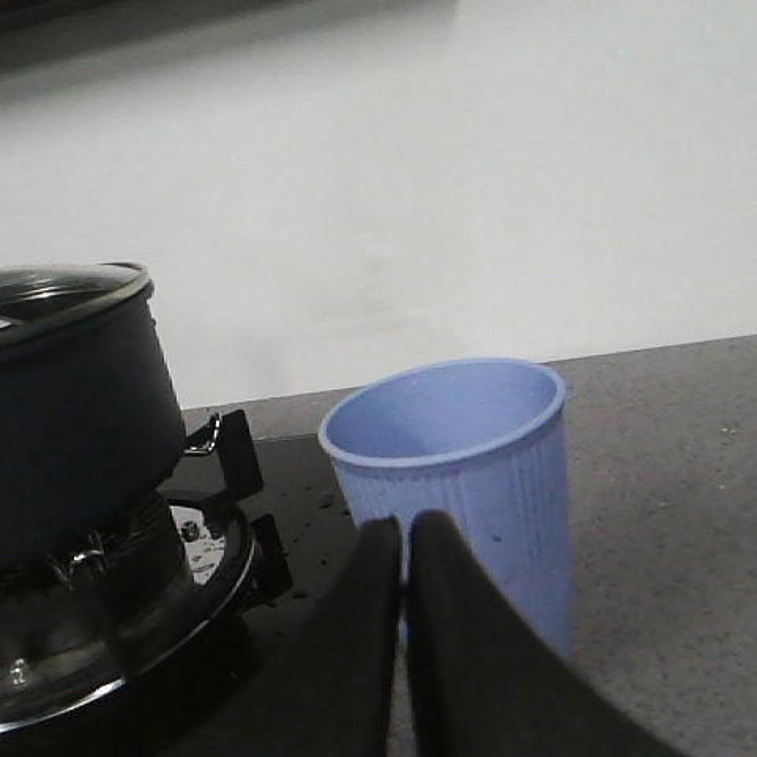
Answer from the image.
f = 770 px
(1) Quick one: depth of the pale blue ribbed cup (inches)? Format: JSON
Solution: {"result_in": 8.6}
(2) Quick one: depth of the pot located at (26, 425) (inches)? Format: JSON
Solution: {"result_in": 10.9}
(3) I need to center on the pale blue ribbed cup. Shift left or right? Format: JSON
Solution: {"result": "right"}
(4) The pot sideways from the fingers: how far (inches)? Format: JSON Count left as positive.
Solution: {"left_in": 5.3}
